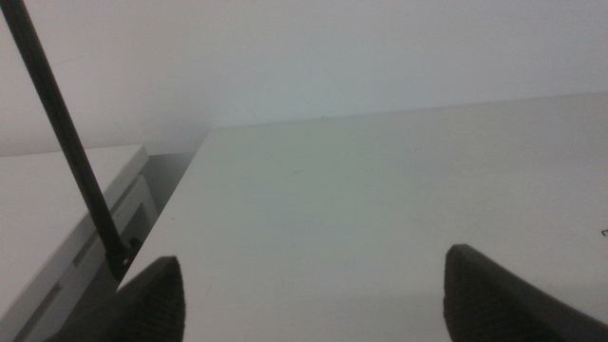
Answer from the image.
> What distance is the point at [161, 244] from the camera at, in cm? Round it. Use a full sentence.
The point at [161, 244] appears at a camera distance of 41 centimeters.
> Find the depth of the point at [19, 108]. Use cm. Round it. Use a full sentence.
From where the picture was taken, the point at [19, 108] is about 65 centimeters away.
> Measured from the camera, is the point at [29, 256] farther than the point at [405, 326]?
yes
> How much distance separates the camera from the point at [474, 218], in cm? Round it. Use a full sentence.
The depth at the point at [474, 218] is 39 centimeters.
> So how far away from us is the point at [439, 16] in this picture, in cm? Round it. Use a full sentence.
The point at [439, 16] has a depth from the camera of 56 centimeters.
